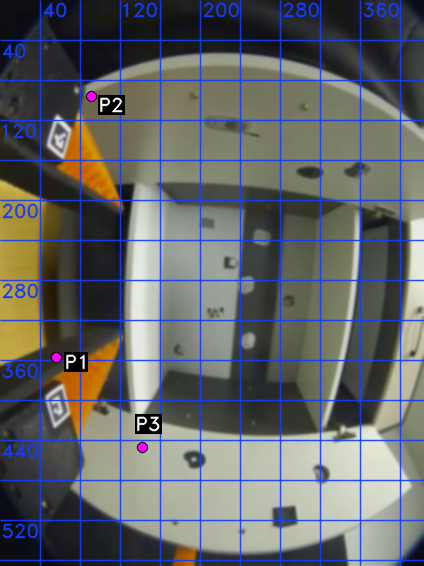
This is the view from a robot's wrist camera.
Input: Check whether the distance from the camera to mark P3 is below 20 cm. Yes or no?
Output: No
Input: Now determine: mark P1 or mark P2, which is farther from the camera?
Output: Mark P2, by depth.
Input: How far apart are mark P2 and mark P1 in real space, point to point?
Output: Best guess: 20.0 cm.
